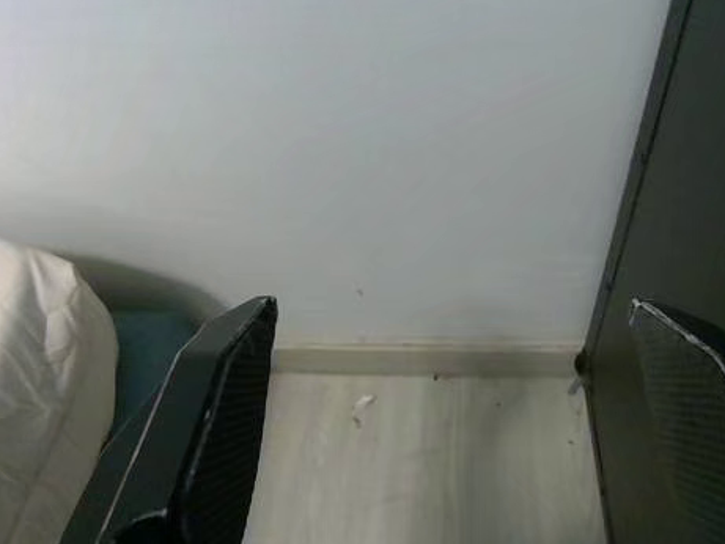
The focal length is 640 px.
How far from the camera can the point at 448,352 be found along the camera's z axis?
0.815 metres

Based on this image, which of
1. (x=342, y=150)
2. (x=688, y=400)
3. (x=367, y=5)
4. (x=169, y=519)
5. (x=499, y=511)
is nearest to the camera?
(x=169, y=519)

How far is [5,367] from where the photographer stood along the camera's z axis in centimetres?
54.5

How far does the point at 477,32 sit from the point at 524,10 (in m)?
0.034

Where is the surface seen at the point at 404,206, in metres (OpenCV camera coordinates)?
(0.039, -0.060, 0.585)

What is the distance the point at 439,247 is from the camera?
634 mm

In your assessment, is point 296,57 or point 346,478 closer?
point 296,57

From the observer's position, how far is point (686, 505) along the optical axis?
9.0 cm

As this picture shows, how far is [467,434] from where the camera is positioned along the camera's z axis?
0.823 metres

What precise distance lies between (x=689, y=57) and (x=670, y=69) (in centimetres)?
3.4

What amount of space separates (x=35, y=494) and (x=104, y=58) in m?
0.358

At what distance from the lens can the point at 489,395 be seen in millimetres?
845

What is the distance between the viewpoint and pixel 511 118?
486 millimetres

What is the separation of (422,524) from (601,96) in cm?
53.7

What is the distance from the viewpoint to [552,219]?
580 mm

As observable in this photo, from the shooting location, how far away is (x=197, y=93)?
0.495 m

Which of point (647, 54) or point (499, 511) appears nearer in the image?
point (647, 54)

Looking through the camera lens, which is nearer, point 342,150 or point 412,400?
point 342,150

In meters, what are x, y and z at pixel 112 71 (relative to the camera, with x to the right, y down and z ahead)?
(-0.186, -0.150, 0.485)

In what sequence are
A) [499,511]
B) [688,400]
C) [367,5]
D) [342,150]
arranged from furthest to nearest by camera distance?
1. [499,511]
2. [342,150]
3. [367,5]
4. [688,400]

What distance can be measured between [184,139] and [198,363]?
487 millimetres

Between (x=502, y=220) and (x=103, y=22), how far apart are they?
1.185 ft

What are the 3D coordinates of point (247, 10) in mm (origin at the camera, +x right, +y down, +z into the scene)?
(-77, -176, 430)
